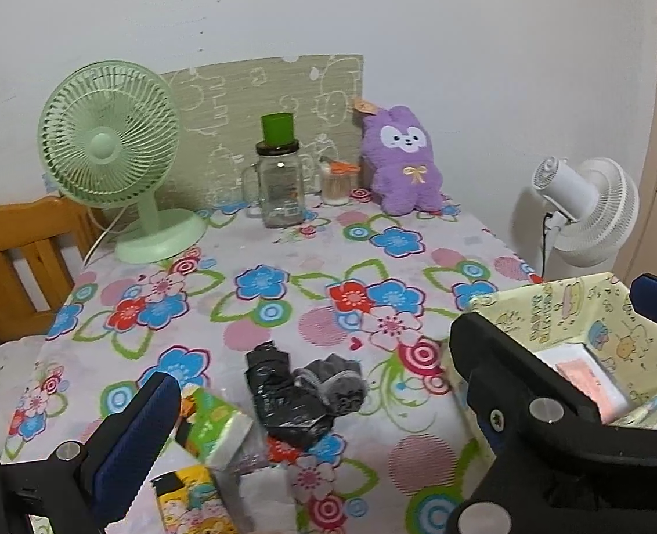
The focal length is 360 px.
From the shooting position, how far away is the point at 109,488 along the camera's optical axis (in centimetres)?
6.1

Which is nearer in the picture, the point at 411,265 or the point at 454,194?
the point at 411,265

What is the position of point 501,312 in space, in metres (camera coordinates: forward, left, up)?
(0.280, -0.148, -0.038)

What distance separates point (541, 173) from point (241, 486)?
833 millimetres

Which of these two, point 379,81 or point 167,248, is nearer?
point 167,248

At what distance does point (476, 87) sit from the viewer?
67.2cm

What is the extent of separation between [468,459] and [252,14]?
2.344 ft

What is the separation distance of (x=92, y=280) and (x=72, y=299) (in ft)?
0.173

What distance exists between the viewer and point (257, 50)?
55.6 cm

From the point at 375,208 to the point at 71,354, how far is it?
55.0 cm

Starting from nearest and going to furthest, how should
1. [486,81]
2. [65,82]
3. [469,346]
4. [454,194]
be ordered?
1. [469,346]
2. [65,82]
3. [486,81]
4. [454,194]

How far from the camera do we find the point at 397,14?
22.09 inches

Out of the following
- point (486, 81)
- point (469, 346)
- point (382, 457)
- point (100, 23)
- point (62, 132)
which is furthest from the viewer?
point (486, 81)

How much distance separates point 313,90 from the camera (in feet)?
2.035

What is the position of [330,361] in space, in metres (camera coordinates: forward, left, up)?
(0.318, -0.002, -0.086)

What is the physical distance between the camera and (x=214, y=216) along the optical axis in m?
0.657

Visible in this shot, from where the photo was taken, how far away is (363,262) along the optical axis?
503mm

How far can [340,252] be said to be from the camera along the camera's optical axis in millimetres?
529

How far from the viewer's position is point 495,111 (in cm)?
71.1

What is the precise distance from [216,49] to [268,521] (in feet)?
2.240

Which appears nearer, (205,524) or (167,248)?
(205,524)

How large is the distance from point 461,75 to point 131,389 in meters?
0.805

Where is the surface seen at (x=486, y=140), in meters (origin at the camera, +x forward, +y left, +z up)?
(0.748, -0.372, 0.300)
